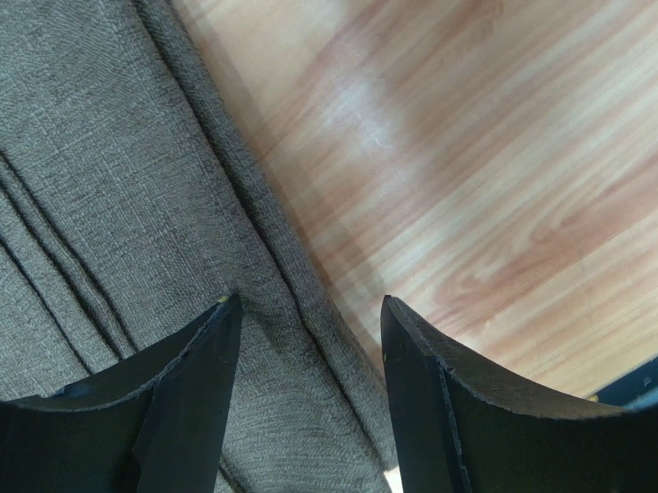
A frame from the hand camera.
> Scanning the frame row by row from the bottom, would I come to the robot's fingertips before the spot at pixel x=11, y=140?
yes
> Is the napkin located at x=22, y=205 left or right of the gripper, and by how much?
left: 8.9 cm
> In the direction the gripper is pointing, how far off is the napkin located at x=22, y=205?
1.7 cm
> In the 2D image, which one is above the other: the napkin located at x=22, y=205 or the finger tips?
the napkin located at x=22, y=205
